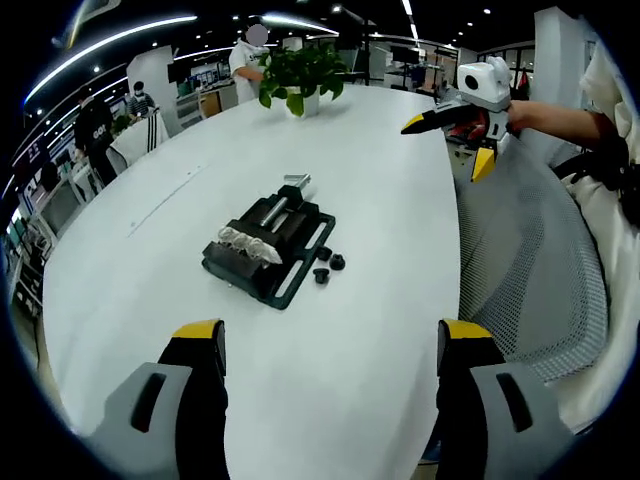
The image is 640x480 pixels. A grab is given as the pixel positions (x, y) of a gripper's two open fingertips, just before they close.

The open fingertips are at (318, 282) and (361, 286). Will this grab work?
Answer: No

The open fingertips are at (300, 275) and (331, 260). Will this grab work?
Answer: No

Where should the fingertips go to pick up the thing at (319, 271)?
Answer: [[321, 266], [321, 292]]

